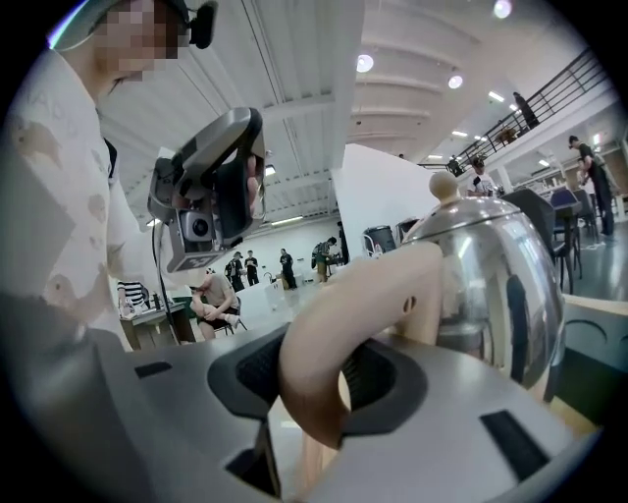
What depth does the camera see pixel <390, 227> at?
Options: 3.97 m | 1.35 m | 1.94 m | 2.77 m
2.77 m
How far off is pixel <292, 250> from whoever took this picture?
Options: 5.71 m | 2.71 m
5.71 m
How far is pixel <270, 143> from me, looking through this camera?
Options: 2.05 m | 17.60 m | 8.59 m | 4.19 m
2.05 m
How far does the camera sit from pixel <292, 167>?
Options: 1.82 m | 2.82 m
2.82 m
